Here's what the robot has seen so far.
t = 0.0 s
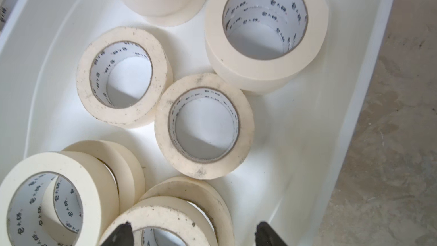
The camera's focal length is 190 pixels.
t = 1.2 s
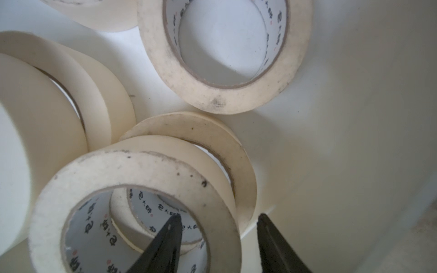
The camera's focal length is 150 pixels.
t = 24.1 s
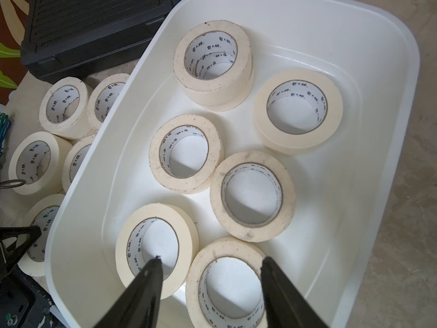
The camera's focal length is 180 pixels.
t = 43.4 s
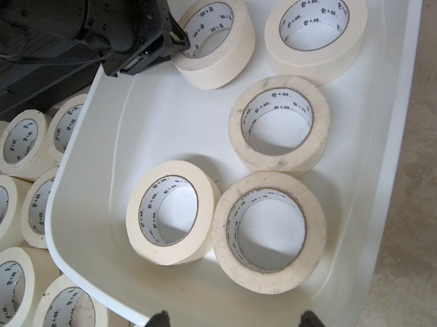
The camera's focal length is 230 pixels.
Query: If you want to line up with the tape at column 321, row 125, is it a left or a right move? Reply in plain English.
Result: Right, no doubt.
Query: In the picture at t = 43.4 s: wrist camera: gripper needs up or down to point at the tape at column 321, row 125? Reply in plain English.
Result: Camera frame says up.
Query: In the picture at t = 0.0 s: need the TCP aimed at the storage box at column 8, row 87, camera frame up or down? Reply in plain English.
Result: Up, in the image.
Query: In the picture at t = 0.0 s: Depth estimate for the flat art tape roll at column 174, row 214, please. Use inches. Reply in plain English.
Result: I'd estimate 6.7 in.
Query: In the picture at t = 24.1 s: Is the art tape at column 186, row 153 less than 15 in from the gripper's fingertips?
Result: Yes.
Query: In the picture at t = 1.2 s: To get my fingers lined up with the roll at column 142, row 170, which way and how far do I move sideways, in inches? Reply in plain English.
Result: I'd say 1.5 in to the left.
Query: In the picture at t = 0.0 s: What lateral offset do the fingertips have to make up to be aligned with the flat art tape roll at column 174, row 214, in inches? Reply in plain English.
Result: Looks like 0.6 in to the left.
